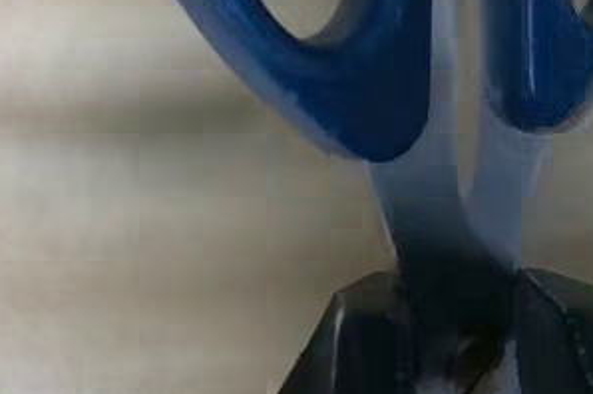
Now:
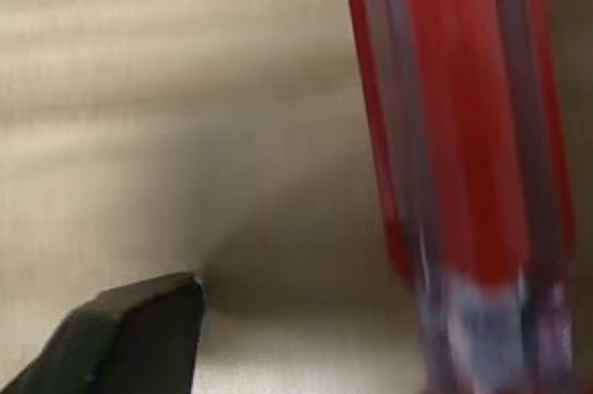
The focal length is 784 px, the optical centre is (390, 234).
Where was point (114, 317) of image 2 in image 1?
on the gripper
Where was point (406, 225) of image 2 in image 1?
moved
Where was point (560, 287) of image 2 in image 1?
moved
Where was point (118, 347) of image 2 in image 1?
on the gripper
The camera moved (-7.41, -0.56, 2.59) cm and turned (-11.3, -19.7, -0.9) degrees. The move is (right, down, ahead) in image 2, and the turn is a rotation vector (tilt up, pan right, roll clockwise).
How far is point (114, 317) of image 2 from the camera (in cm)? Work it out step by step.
Same point in image 1: it moves with the camera, so can't triangulate
Estimated depth ≈ 7.7 cm
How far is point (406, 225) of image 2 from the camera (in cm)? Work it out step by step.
Same point in image 1: it moved, so can't triangulate
Estimated depth ≈ 8.6 cm
